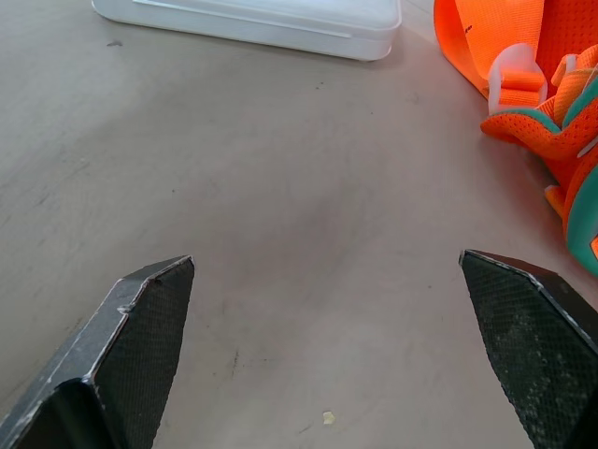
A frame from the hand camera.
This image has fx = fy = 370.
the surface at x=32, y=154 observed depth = 16.2 centimetres
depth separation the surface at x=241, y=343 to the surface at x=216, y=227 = 2.4 centimetres
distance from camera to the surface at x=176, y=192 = 16.5 centimetres
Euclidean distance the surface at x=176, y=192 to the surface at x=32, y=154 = 6.6 centimetres
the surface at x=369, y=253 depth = 16.5 centimetres
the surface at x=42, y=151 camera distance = 16.4 centimetres
